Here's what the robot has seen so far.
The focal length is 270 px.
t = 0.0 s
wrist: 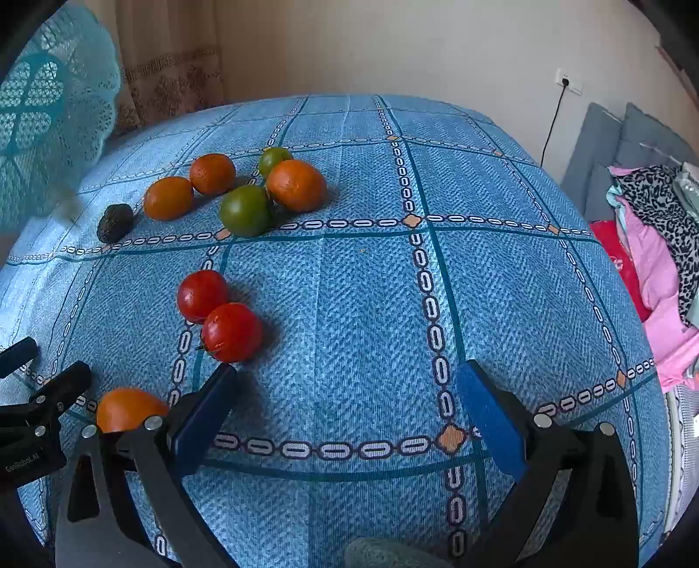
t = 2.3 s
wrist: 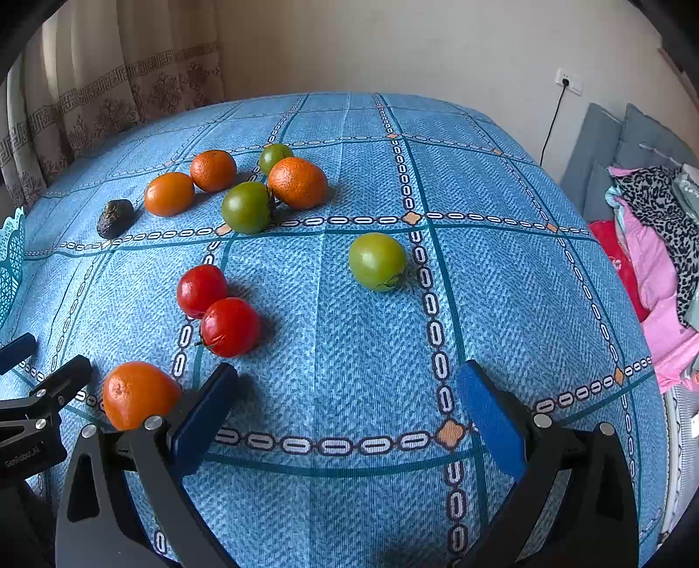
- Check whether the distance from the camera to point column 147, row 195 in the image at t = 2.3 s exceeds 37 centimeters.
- No
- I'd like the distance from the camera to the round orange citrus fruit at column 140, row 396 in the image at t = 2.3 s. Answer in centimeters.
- Estimated at 7.6 centimeters.
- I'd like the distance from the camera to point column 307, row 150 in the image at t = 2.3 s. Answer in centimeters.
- Around 23.2 centimeters.
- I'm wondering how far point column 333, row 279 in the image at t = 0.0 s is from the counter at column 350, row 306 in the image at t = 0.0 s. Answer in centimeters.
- 1.9 centimeters
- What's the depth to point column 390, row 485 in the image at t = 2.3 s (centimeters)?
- It's 8.1 centimeters away.
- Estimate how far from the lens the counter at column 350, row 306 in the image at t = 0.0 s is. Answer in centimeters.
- Its depth is about 13.0 centimeters.
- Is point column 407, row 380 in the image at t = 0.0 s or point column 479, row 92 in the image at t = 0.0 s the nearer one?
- Point column 407, row 380 in the image at t = 0.0 s, by the look of it.
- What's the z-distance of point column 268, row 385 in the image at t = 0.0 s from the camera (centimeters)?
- 10.7 centimeters from the camera.
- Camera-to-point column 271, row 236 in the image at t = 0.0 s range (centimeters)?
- Its depth is about 16.0 centimeters.
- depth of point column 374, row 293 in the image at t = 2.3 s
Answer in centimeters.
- Point column 374, row 293 in the image at t = 2.3 s sits about 13.5 centimeters away.
